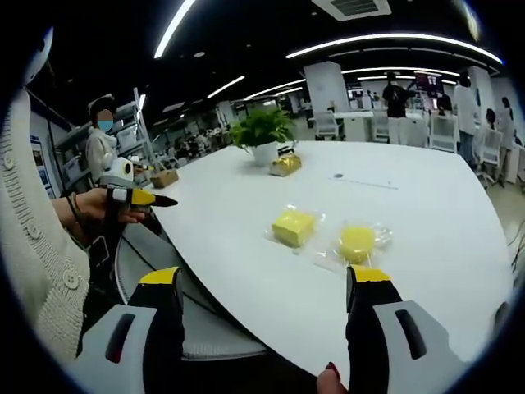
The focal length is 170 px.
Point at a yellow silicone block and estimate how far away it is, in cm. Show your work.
Location: (292, 227)
Opposite edges: (275, 222), (311, 234)
Span in pixels = sqrt((311 - 275)^2 + (234 - 222)^2) = 38 px
Actual span ≈ 9.3 cm
Distance = focal length * actual span / span in pixels = 170 * 9.3 / 38 = 41.6 cm
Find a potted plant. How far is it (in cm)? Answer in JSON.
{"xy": [265, 129], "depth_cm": 87.3}
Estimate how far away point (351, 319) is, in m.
0.07
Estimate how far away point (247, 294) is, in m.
0.30
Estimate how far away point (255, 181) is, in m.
0.82
